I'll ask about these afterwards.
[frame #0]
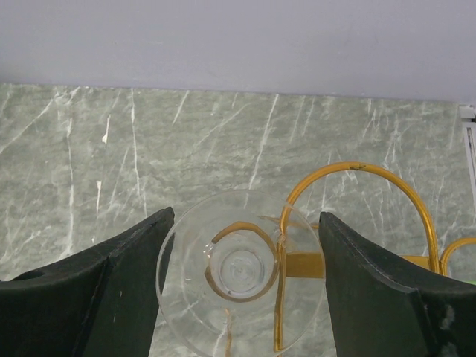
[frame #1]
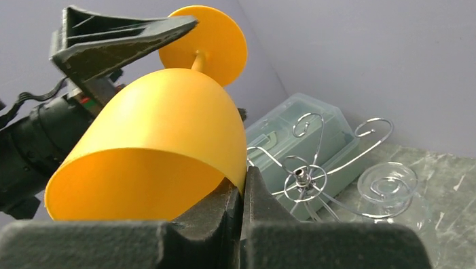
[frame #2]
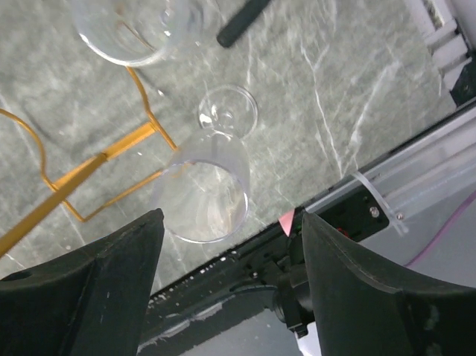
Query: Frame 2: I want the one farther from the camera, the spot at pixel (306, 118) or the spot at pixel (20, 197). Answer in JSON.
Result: {"value": "spot at pixel (20, 197)"}
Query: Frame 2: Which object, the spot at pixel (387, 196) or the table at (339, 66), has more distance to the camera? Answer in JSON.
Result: {"value": "spot at pixel (387, 196)"}
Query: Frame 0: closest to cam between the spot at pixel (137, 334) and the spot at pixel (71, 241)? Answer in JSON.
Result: {"value": "spot at pixel (137, 334)"}
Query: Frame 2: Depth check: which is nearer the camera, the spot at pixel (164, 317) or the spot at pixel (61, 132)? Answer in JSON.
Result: {"value": "spot at pixel (61, 132)"}
